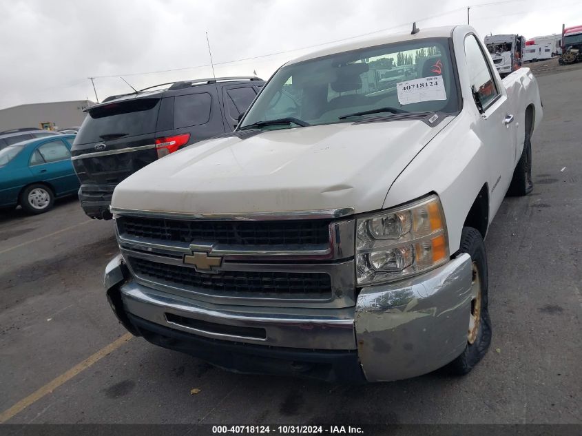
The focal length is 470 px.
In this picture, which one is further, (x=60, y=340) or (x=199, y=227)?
(x=60, y=340)

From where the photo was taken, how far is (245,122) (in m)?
3.85

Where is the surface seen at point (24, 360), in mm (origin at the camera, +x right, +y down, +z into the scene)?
(-2080, 1113, 3635)

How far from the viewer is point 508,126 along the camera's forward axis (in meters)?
3.87

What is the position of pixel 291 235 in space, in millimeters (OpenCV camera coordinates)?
(0, 78, 2109)

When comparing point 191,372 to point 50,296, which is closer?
point 191,372

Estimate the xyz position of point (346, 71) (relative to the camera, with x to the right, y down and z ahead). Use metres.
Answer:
(0.43, -1.12, 3.57)

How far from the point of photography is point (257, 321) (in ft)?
7.13

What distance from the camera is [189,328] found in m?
2.45

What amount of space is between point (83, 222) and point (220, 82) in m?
3.90

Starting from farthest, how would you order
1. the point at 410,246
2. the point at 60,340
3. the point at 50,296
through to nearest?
the point at 50,296 → the point at 60,340 → the point at 410,246

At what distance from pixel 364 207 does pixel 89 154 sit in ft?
15.8

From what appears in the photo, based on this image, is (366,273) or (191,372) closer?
(366,273)

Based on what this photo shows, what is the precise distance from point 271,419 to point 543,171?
19.7ft

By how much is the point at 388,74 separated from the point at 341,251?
6.05ft

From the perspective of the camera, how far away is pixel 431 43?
3.40m

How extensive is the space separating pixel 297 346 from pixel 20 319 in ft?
11.5

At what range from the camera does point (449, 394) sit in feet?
8.29

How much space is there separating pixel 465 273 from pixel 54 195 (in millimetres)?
10153

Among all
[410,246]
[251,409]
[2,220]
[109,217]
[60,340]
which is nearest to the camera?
[410,246]

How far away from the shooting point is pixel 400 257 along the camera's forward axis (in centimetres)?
204

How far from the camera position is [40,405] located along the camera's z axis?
299cm

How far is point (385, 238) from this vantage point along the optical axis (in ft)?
6.66
